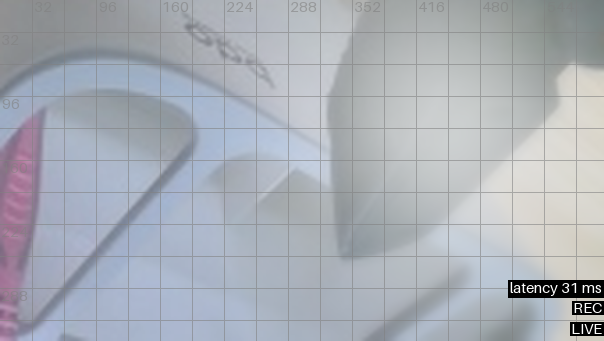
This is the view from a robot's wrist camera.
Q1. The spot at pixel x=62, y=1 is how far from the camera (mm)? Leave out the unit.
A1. 127

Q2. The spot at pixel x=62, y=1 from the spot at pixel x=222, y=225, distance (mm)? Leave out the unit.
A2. 135

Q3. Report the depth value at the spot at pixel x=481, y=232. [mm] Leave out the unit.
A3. 176

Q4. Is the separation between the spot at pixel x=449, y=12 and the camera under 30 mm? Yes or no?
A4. No

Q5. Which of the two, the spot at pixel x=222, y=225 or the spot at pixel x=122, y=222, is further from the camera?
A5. spot at pixel x=222, y=225

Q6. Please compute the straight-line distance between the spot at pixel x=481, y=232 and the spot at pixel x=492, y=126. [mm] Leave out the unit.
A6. 106

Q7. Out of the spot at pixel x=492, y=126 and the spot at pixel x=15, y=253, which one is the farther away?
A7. spot at pixel x=15, y=253

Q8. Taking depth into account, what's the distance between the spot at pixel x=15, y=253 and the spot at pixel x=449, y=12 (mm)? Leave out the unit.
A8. 111

